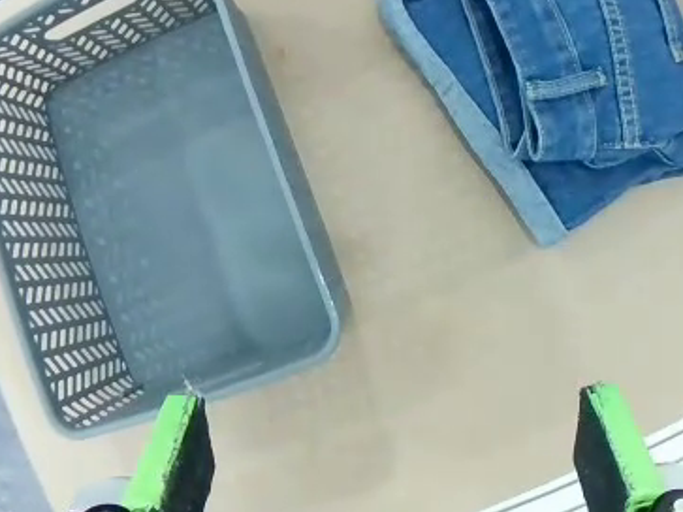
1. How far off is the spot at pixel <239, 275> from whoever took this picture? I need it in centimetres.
54.7 centimetres.
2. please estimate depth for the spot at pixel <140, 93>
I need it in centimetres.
55.7 centimetres.
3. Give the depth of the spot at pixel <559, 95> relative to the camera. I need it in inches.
17.1 inches.
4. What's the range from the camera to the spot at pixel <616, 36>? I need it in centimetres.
42.7 centimetres.
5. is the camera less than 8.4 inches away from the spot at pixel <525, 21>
No.
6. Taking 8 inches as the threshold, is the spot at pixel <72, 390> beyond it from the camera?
Yes.
